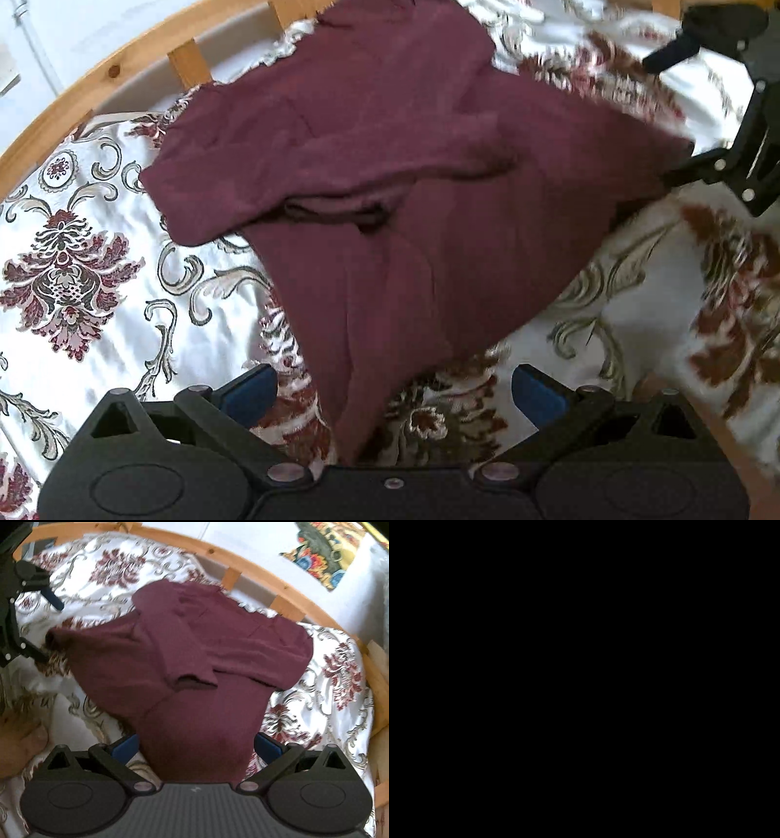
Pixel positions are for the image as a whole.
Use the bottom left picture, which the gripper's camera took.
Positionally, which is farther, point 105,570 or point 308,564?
point 308,564

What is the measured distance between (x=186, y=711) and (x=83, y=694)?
5.84 inches

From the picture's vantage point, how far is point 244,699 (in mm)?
290

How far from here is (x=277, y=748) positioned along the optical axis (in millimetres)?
93

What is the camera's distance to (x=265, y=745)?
0.109 meters

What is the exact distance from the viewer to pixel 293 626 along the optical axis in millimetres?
424

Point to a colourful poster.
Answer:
[325, 554]

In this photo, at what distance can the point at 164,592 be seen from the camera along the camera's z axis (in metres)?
0.411

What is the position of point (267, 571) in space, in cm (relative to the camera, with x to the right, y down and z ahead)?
(23.3, -39.6, 46.7)

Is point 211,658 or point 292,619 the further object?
point 292,619

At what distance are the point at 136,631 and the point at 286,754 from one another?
0.980 feet

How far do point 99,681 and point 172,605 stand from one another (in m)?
0.265

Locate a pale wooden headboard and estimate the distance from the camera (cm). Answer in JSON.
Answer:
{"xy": [245, 568], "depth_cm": 48.8}

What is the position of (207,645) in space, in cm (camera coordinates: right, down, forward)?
(2.3, -9.1, 35.7)

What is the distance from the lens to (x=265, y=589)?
20.52 inches

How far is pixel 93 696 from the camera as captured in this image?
210 mm

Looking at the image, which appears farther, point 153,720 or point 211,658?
point 211,658

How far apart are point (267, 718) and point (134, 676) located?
22.0 cm

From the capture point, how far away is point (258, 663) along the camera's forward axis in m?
0.344
